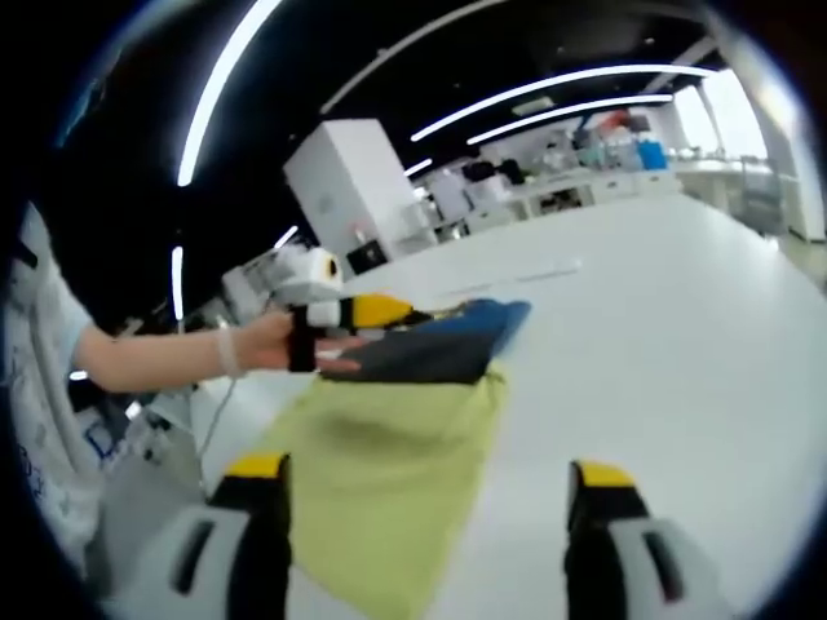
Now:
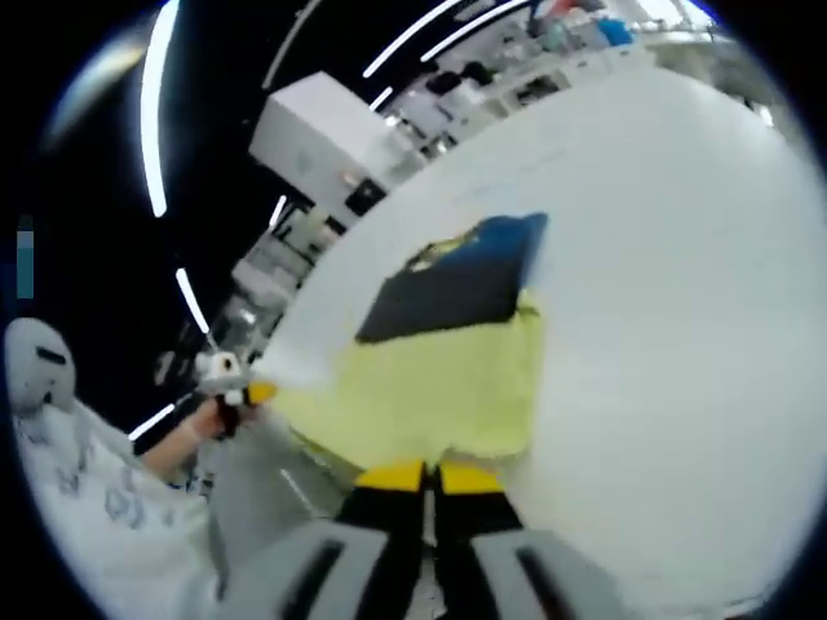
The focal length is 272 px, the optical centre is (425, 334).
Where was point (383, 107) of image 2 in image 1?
[416, 176]
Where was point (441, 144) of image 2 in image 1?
[456, 230]
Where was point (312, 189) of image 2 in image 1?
[322, 230]
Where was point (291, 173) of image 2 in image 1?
[310, 207]
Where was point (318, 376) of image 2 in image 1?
[249, 424]
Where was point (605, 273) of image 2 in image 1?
[588, 427]
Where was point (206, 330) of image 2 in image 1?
[179, 317]
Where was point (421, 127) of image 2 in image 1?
[443, 208]
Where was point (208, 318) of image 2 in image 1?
[185, 308]
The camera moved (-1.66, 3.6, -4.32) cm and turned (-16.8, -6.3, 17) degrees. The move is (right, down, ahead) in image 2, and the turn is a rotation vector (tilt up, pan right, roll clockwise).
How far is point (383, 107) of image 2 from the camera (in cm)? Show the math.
In image 1: (416, 176)
Lens distortion: too large to triangulate
Estimated depth ≈ 416.9 cm
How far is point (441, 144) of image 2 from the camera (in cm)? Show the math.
In image 1: (456, 230)
Lens distortion: too large to triangulate
Estimated depth ≈ 277.5 cm
